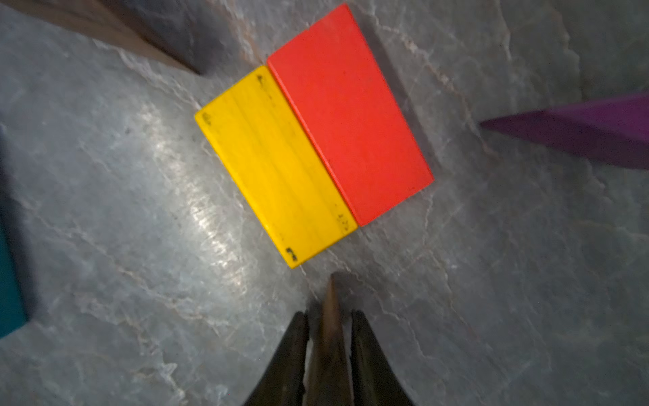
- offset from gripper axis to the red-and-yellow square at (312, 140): Left by 0cm, up by 7cm.
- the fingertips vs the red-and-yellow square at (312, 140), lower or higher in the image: Lower.
